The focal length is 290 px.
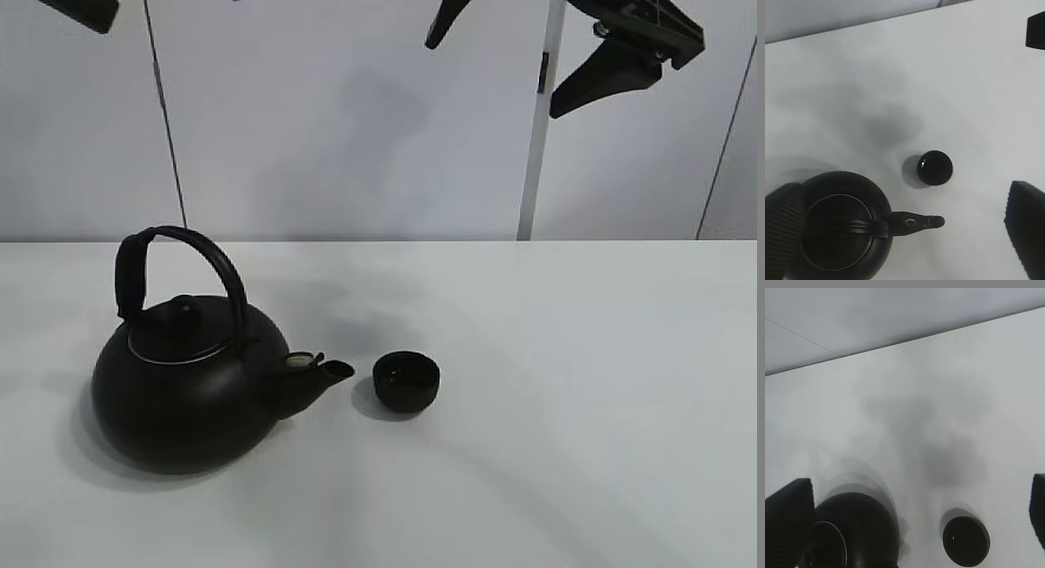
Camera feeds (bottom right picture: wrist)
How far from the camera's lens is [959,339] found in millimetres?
395

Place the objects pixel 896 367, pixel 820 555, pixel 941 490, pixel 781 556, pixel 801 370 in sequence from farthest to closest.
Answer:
1. pixel 801 370
2. pixel 896 367
3. pixel 941 490
4. pixel 820 555
5. pixel 781 556

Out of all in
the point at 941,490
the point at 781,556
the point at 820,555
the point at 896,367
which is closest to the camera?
the point at 781,556

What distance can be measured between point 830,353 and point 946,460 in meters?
0.28

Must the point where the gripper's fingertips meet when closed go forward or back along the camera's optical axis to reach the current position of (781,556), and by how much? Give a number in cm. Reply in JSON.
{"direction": "back", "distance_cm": 2.4}

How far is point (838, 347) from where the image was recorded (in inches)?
19.09

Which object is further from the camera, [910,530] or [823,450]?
[823,450]

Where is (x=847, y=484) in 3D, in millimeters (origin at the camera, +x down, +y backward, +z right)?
(84, -438, -85)

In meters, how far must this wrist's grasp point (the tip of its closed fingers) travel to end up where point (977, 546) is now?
0.24

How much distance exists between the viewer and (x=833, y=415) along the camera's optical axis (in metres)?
0.47

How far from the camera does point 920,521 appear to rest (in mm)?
377

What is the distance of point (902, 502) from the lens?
393mm

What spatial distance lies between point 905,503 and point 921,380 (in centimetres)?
17.0

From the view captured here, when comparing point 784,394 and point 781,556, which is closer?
point 781,556

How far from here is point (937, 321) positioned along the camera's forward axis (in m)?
0.42

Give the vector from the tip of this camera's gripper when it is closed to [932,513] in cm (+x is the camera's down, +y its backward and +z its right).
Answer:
(8.0, -25.1, 3.0)

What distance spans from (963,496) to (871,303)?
0.875 feet

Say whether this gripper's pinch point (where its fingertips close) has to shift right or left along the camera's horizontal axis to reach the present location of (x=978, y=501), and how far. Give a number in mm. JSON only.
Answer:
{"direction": "right", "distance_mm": 83}

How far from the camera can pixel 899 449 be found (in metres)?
0.41

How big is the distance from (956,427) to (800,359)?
1.044 feet

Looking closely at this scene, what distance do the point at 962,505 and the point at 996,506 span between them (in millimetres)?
41

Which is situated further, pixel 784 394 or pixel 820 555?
pixel 784 394

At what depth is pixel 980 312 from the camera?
39.6 cm

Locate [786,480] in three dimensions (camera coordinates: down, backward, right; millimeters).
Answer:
(87, -496, -195)

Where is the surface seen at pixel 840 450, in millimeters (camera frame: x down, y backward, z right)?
(34, -455, -98)

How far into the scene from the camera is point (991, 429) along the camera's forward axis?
354 millimetres

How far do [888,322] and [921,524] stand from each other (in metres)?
0.28
